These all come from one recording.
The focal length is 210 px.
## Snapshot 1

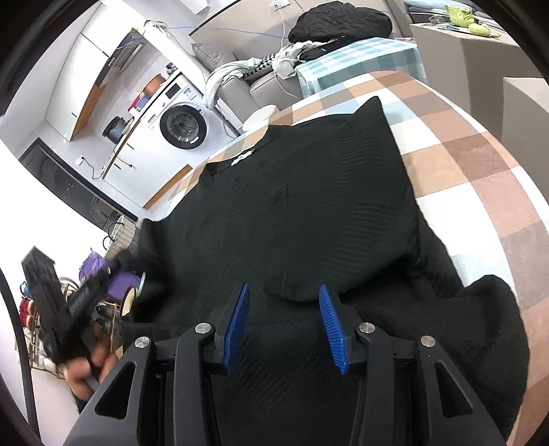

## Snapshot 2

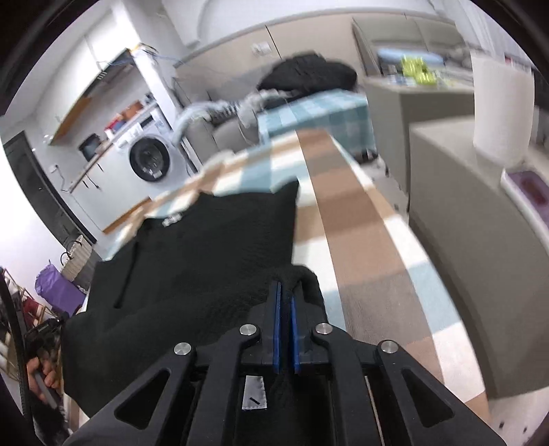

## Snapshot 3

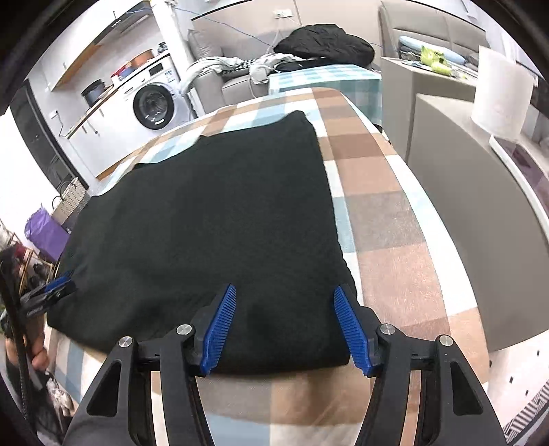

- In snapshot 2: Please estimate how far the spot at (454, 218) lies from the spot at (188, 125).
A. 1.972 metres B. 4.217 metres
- A
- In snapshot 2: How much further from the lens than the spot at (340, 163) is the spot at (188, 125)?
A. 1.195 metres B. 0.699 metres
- A
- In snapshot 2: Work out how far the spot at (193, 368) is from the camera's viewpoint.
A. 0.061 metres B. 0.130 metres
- A
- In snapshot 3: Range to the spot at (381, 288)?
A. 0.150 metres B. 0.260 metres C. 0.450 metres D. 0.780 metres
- A
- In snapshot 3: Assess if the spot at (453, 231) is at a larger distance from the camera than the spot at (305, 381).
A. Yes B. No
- A
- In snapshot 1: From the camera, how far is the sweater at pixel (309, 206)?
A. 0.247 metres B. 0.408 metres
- A
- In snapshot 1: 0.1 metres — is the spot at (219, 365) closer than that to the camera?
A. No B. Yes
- B
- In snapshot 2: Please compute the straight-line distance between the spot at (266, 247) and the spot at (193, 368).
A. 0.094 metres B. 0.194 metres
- B
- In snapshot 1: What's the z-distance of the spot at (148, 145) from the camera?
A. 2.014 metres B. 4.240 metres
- A
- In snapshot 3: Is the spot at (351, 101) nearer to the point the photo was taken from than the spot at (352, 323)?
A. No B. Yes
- A
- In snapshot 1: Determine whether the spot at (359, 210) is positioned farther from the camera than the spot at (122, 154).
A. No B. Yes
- A
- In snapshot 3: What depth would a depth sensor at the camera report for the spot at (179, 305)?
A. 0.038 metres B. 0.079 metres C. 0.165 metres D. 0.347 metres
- C
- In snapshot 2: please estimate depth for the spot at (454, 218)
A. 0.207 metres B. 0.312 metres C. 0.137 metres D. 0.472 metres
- A
